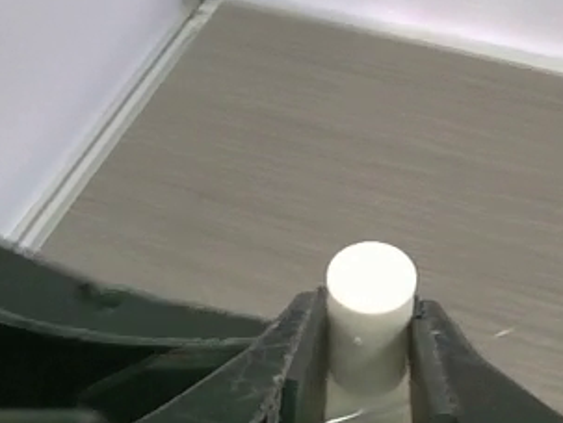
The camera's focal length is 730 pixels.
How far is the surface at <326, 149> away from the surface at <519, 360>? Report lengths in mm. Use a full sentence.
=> A straight line from the surface at <326, 149> to the surface at <519, 360> would be 284 millimeters long.
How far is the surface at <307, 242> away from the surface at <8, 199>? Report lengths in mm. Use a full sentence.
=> A straight line from the surface at <307, 242> to the surface at <8, 199> would be 302 millimeters long.
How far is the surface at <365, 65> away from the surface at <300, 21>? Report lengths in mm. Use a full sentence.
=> A straight line from the surface at <365, 65> to the surface at <300, 21> would be 108 millimeters long.
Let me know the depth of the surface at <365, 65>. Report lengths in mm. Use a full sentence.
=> From the viewpoint of this photo, the surface at <365, 65> is 794 millimeters away.
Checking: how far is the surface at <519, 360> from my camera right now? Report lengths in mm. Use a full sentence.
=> The depth of the surface at <519, 360> is 570 millimeters.
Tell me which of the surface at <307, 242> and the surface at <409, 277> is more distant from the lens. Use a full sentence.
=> Of the pair the surface at <307, 242> and the surface at <409, 277>, the one farther out is the surface at <307, 242>.
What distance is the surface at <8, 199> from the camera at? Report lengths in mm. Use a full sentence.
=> The estimated depth of the surface at <8, 199> from the camera is 748 millimeters.
